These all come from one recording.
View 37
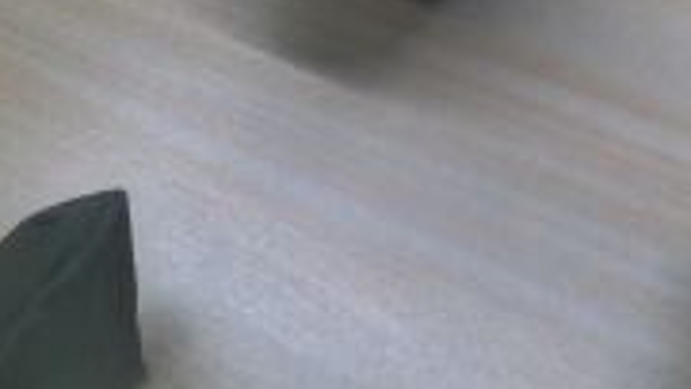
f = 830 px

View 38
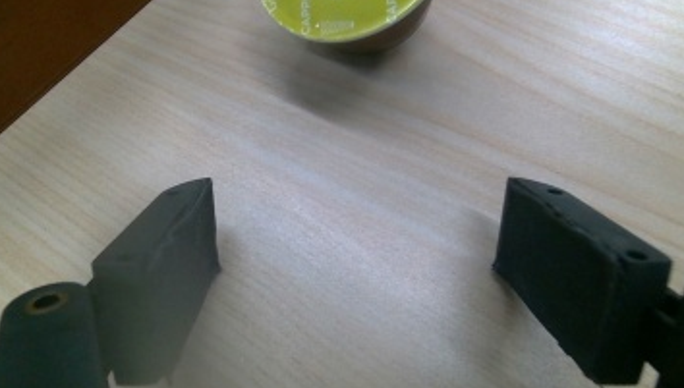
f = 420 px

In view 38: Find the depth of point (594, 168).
About 0.120 m.
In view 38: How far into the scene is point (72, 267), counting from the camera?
About 0.104 m.
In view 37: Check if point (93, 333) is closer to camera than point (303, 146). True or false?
True.
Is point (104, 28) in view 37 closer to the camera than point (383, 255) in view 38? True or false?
False.
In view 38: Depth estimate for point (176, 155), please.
About 0.118 m.
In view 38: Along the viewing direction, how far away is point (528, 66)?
About 0.133 m.
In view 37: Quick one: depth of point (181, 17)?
About 0.131 m.
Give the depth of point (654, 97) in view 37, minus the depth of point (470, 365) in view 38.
0.022 m.
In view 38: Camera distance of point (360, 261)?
About 0.108 m.
